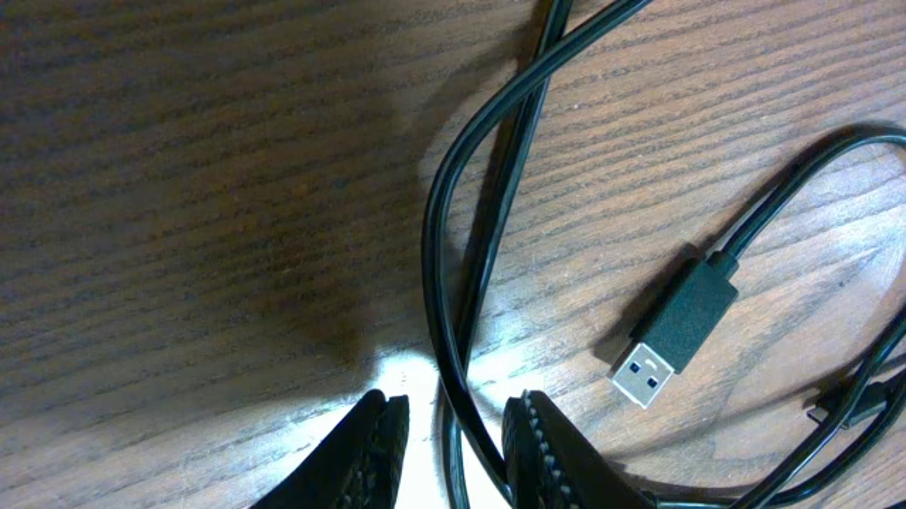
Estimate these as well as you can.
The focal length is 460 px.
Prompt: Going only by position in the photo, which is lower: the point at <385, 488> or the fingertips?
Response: the point at <385, 488>

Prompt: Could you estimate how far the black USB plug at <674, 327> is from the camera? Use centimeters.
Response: 12.2

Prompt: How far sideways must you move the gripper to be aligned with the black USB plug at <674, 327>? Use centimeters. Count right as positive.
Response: 5.9

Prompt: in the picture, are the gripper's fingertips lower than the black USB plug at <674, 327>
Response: yes

